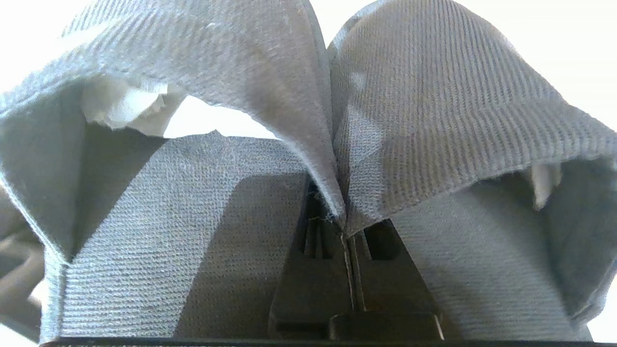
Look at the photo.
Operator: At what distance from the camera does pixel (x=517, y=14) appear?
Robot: 37.1 cm.
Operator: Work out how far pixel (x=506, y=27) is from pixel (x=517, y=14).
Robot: 1.9 cm.
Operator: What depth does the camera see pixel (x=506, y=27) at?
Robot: 37.3 cm.
